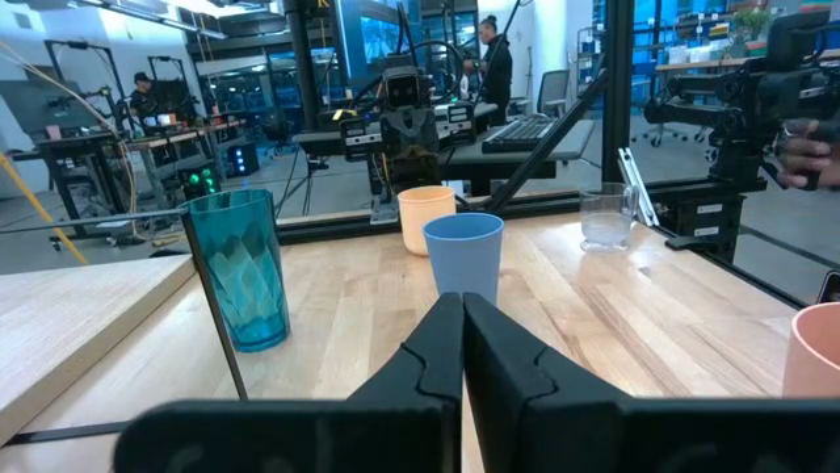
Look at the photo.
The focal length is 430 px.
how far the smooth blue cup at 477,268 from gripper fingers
My estimate: 30.2 cm.
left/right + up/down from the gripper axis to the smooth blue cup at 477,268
Move 4.1 cm to the right and 11.0 cm down.
